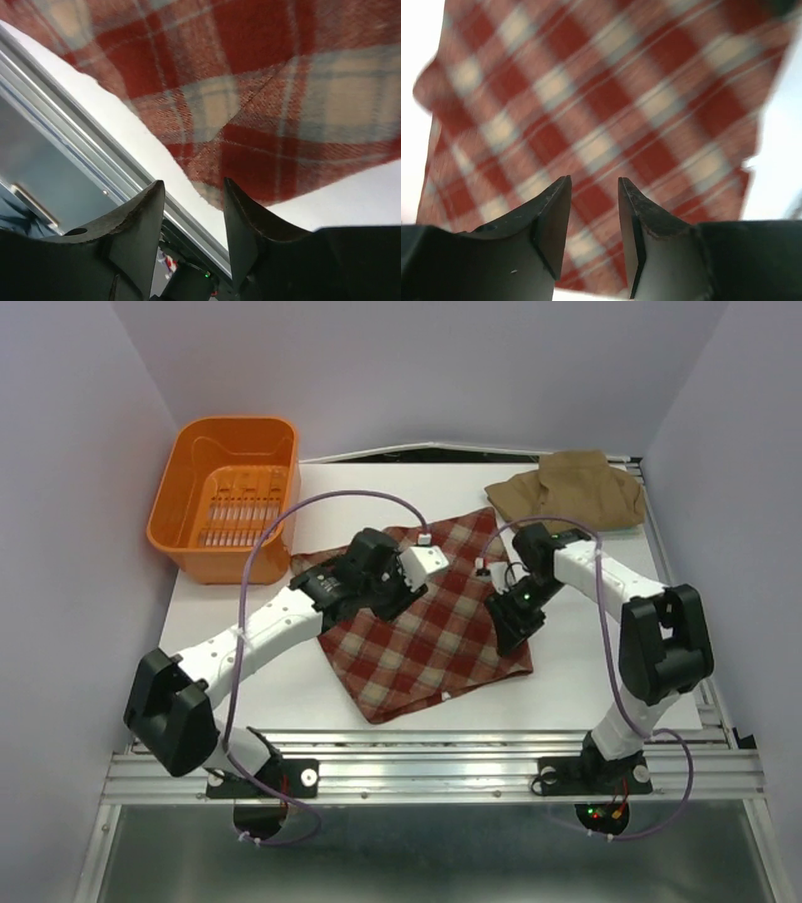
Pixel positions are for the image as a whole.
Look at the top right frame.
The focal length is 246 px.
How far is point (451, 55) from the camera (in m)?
0.313
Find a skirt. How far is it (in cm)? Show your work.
Location: (589, 94)
Endpoints: (428, 148), (756, 148)
Size in pixels = 756 - 428 = 328 px
True size ≈ 41.0 cm
Distance = focal length · true size / size in pixels = 246 · 41.0 / 328 = 30.8 cm
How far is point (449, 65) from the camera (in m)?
0.314
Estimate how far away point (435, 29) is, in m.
0.315
